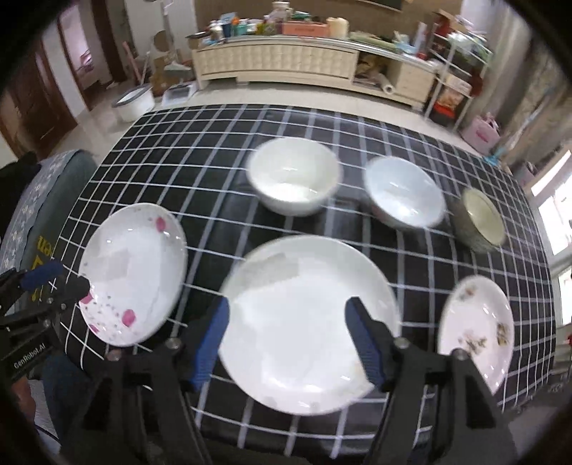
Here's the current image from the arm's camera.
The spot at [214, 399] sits 18.3 cm from the camera.
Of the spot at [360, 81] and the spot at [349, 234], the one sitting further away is the spot at [360, 81].
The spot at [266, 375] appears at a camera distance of 18.7 cm.
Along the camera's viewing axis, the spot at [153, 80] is 115.3 cm out.
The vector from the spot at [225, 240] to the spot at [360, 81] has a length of 160.1 cm.
